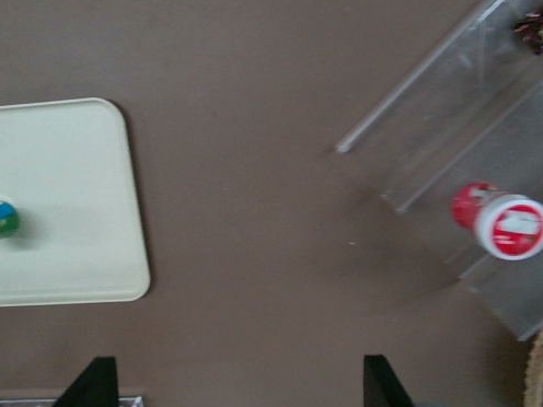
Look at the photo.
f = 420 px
**Question:** camera to the surface at x=285, y=235 distance pls
**Answer:** around 54.2 cm

**Question:** How far are the surface at x=285, y=235 and the surface at x=158, y=269 from each other?
**Answer:** around 17.7 cm

**Question:** How far is the surface at x=158, y=269 from me, looking through this camera?
**Answer:** around 56.3 cm

**Question:** the camera and the surface at x=131, y=301 more than 100 cm apart?
**Answer:** no

**Question:** What depth would a depth sensor at the camera report for the surface at x=538, y=367?
**Answer:** around 51.4 cm

